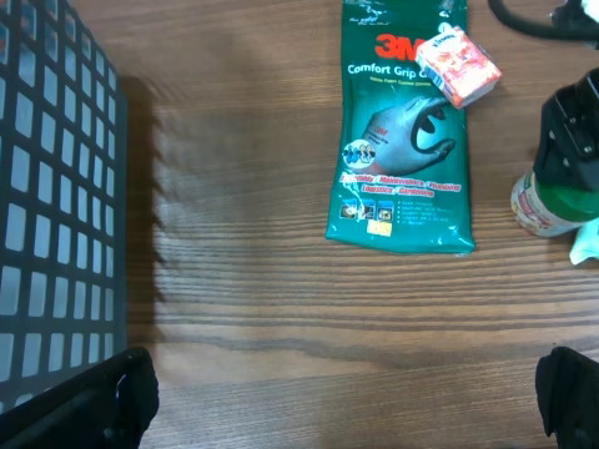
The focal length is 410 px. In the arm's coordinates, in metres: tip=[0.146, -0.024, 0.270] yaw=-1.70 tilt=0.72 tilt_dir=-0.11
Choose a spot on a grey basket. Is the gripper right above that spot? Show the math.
Grey basket: at (40, 105)
Spot straight below the gripper: (356, 344)
Error right in the image: about -0.209 m
Error up in the image: about 0.150 m
Image right, in the arm's axes = (cos(yaw), sin(yaw)) = (cos(-1.70), sin(-1.70)) = (-0.129, -0.992)
Image up, in the arm's axes = (-sin(yaw), cos(yaw)) = (0.992, -0.129)
Move = error right * image right + error up * image up = -0.209 * (-0.129, -0.992) + 0.150 * (0.992, -0.129) = (0.176, 0.188) m
Target = tip + move = (0.146, -0.024) + (0.176, 0.188) = (0.322, 0.164) m
Length of the move = sqrt(0.176^2 + 0.188^2) = 0.258 m
Lined up (within 0.02 m)? 0.258 >= 0.02, so no
